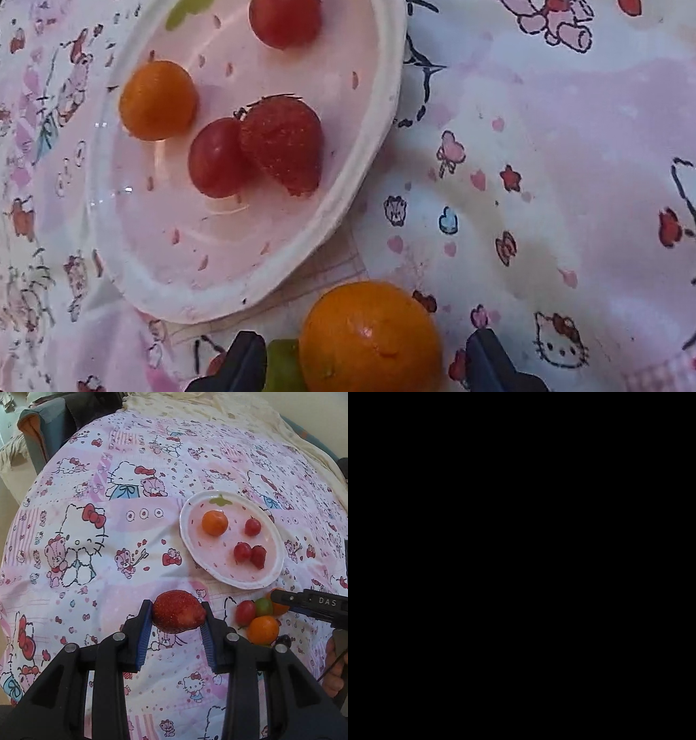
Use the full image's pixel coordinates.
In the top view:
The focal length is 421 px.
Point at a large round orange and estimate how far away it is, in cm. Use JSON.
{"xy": [373, 352], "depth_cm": 10.8}
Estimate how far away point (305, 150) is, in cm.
14.8
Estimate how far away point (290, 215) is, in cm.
15.9
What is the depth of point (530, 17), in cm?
12.3
